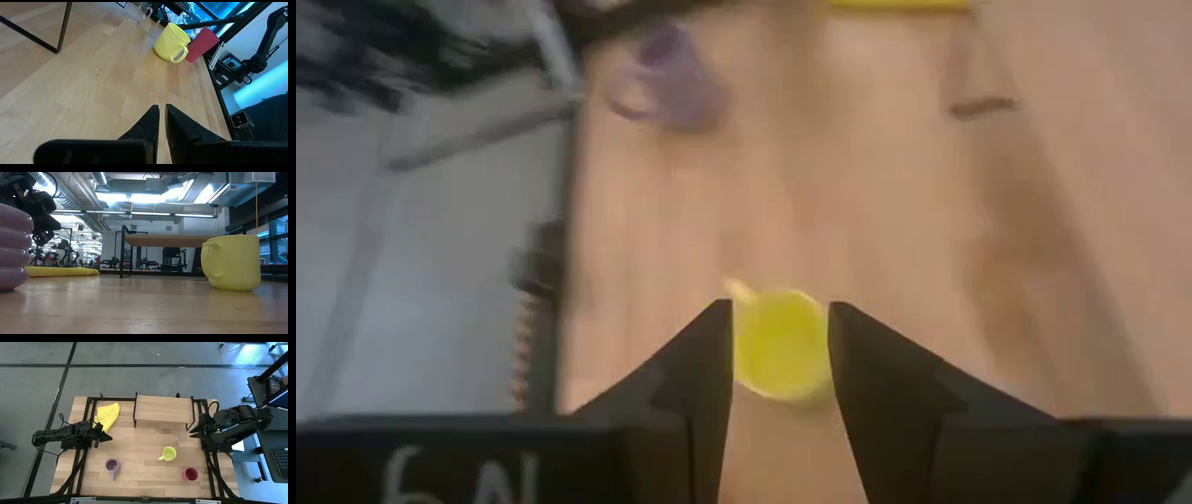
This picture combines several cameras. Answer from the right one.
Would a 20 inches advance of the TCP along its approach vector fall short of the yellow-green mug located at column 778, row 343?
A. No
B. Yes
A
